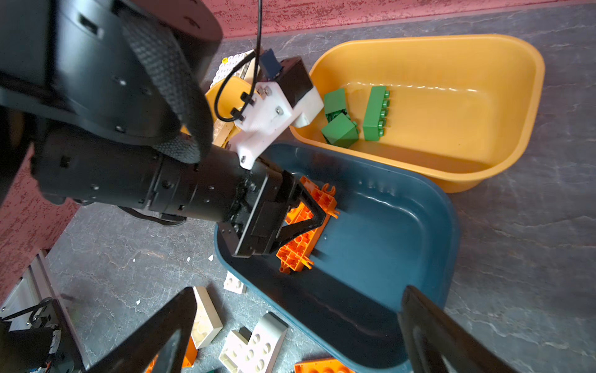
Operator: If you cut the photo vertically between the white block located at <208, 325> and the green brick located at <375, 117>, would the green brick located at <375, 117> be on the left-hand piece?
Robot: no
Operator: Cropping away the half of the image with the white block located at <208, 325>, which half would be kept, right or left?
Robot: right
